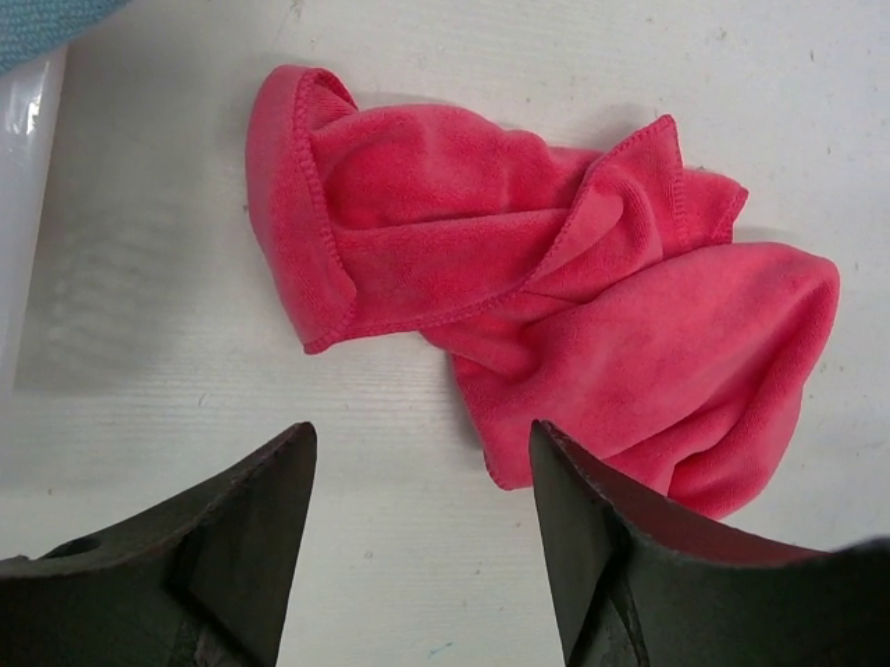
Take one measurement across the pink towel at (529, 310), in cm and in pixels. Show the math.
True span: about 16.5 cm
Endpoints: (506, 486), (552, 148)
Apparent span = sqrt((552 - 506)^2 + (486 - 148)^2) = 341 px
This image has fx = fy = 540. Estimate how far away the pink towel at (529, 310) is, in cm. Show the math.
Depth = focal length * true span / apparent span = 540 * 16.5 / 341 = 26.1 cm
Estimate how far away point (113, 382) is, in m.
0.243
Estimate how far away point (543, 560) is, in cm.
32.2
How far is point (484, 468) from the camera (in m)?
0.299
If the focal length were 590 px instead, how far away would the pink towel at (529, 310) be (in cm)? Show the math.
Depth = focal length * true span / apparent span = 590 * 16.5 / 341 = 28.5 cm
